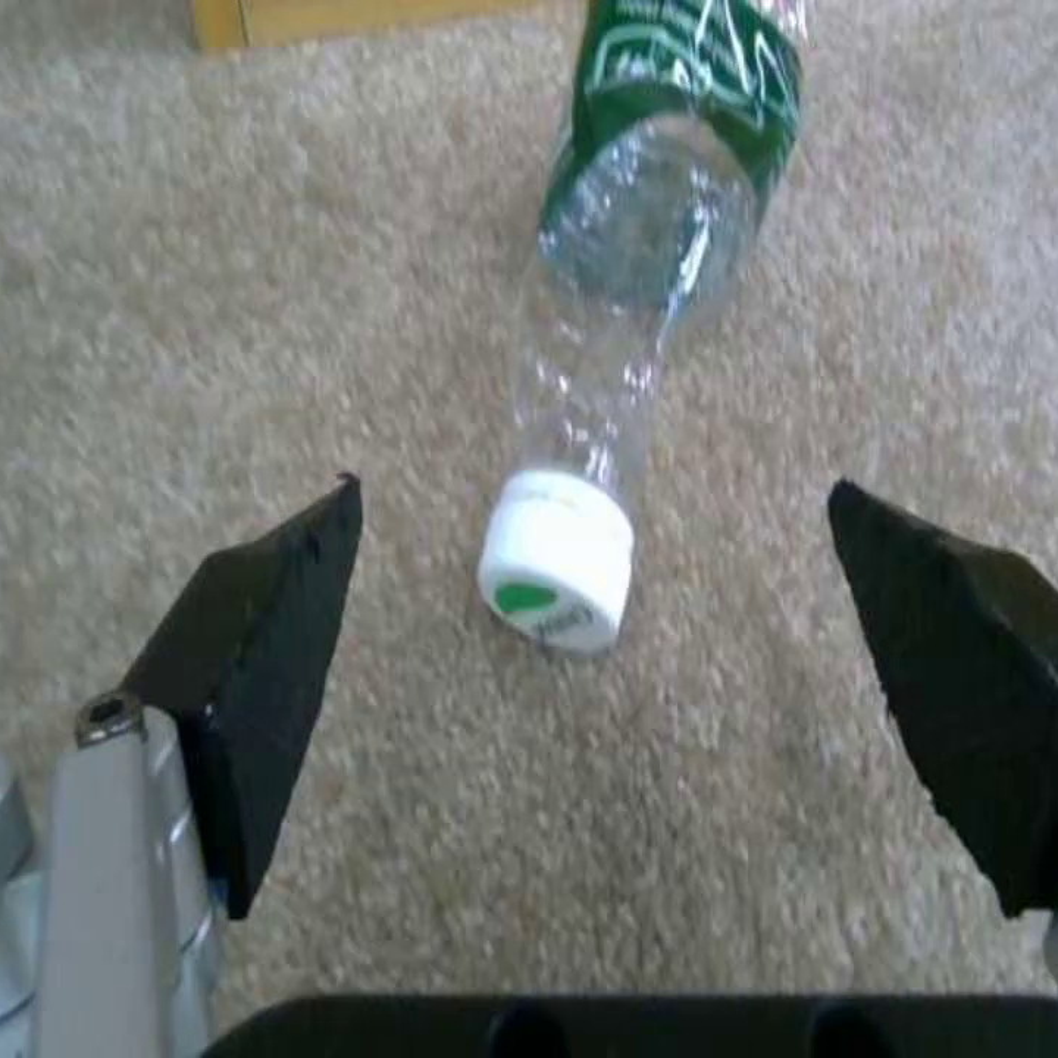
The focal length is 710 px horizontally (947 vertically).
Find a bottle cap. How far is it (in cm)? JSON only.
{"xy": [553, 570], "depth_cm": 14.1}
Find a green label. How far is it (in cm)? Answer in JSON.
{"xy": [714, 60], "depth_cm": 17.9}
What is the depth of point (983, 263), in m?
0.252
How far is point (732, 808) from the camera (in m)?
0.156
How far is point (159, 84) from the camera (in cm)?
24.6
